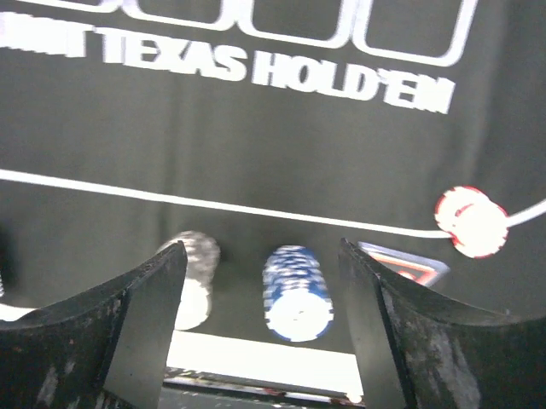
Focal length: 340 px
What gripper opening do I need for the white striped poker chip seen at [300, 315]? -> ~3.9 cm.
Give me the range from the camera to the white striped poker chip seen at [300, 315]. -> ~21.3 cm.
